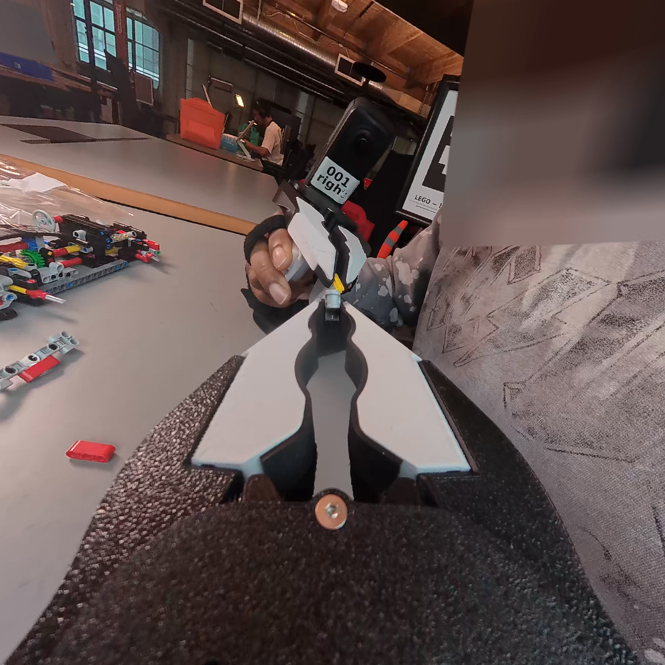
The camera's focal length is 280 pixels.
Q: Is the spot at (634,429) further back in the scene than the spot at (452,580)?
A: yes
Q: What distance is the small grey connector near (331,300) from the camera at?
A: 5.6 inches
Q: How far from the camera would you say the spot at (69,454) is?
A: 6.7 inches
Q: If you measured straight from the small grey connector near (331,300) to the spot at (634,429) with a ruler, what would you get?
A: 6.6 inches
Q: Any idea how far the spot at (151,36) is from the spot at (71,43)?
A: 66.3 inches
